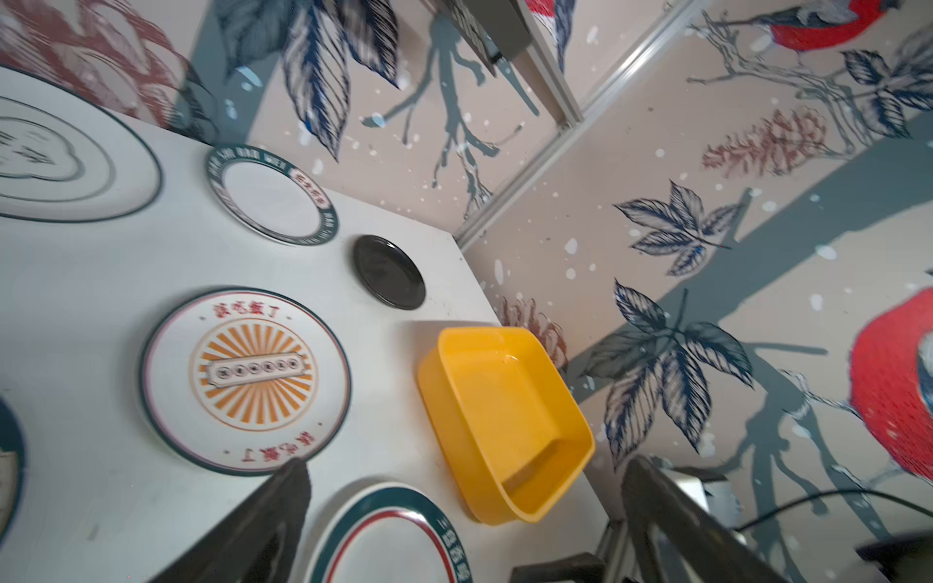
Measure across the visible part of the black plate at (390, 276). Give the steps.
Physical size ≈ 14.7 cm
Opposite edges: (356, 240), (420, 305)
Size in the image = √((420 - 356)² + (305 - 240)²) = 91 px
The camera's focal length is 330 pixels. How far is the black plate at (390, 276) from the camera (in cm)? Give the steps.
Depth = focal length · physical size / size in the image = 330 · 14.7 / 91 = 53.3 cm
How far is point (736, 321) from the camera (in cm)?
59.1
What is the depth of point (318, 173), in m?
0.594
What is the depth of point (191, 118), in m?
0.438
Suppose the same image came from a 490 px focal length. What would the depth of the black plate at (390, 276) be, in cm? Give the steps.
Depth = focal length · physical size / size in the image = 490 · 14.7 / 91 = 79.2 cm
